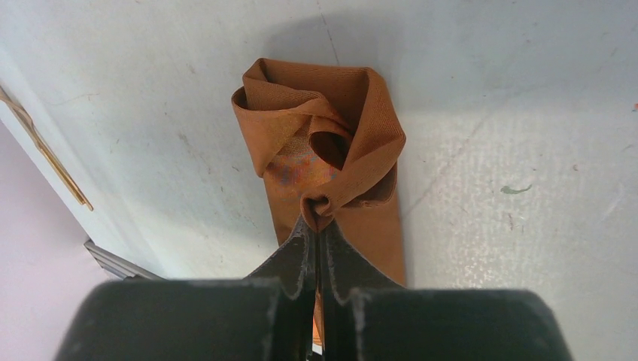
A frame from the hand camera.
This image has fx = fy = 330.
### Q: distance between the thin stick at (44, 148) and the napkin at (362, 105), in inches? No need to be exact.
22 in.

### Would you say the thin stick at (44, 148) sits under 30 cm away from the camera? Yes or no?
No.

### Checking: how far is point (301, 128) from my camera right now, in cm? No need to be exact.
17 cm.

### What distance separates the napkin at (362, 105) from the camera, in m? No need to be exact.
0.16 m.

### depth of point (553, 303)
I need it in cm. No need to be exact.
17 cm.

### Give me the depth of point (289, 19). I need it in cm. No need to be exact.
16 cm.

